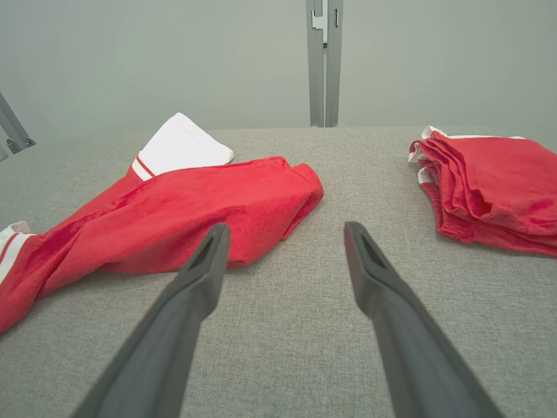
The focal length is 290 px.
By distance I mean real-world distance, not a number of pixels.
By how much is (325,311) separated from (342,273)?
3.8 cm

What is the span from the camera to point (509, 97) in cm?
66.7

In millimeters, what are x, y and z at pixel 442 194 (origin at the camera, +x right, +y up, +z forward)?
(145, 12, 252)

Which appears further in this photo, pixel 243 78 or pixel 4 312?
pixel 243 78

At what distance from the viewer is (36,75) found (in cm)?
80.3

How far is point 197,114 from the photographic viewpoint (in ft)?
2.669

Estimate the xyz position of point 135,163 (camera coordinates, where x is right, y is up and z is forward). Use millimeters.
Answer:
(-171, 54, 339)

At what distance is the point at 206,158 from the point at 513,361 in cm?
35.3

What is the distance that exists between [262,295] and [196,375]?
2.88 inches

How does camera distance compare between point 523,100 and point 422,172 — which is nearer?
point 422,172

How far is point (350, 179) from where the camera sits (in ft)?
1.108

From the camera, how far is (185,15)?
2.157 feet

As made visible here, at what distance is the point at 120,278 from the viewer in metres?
0.260

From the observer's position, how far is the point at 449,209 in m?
0.243

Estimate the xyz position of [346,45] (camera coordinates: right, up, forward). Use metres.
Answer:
(0.157, 0.377, 0.652)

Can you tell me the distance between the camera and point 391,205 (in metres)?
0.297

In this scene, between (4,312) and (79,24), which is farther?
(79,24)

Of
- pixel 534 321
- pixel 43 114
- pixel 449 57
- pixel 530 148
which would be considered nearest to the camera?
pixel 534 321

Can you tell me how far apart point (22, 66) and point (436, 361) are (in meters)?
1.157

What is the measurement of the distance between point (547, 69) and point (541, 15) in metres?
0.123

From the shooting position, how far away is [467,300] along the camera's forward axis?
21.5cm

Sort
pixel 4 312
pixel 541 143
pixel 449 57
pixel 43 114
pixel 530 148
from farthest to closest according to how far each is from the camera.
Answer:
pixel 43 114 > pixel 449 57 > pixel 541 143 > pixel 530 148 > pixel 4 312

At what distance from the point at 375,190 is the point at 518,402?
0.209m
